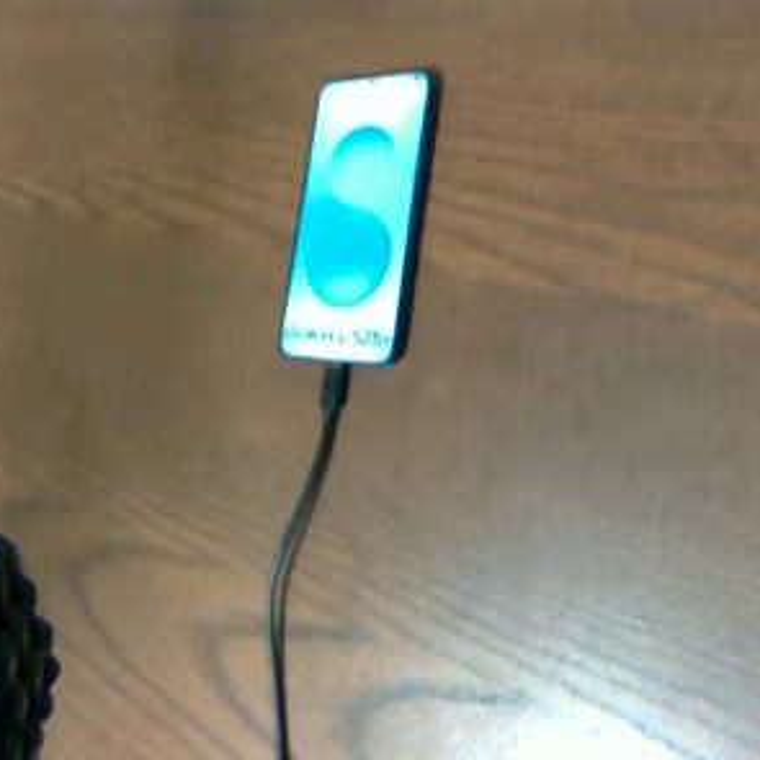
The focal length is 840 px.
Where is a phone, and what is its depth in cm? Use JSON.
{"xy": [351, 274], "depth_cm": 43.9}
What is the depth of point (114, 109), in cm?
57.3
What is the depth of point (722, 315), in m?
0.35
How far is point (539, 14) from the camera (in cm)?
42.9
